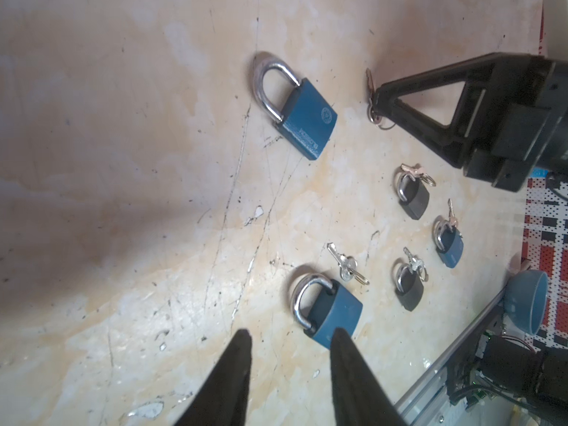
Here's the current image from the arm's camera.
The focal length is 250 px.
I need the 3D location of the padlock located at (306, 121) in the camera's coordinate frame (x right, y down, z forward). What is it in cm?
(1.0, -4.9, 16.0)
